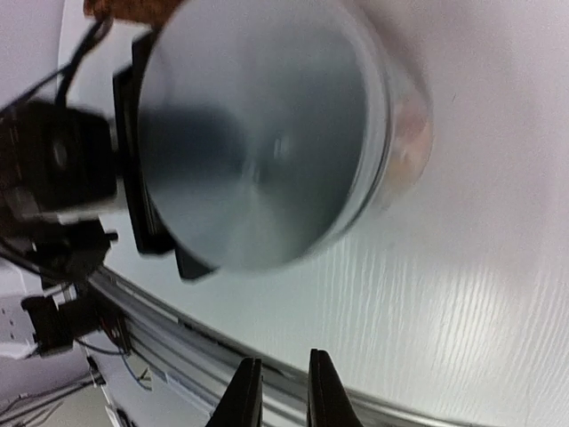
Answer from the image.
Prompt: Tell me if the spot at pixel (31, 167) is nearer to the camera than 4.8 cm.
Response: No

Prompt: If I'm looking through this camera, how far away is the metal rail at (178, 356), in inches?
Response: Its depth is about 11.8 in.

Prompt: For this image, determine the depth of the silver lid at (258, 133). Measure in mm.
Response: Around 75 mm.

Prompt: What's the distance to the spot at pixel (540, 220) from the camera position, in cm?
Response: Maybe 10.5 cm.

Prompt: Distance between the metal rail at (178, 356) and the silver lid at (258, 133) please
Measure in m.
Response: The distance is about 0.306 m.

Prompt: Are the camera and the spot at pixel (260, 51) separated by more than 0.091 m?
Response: No

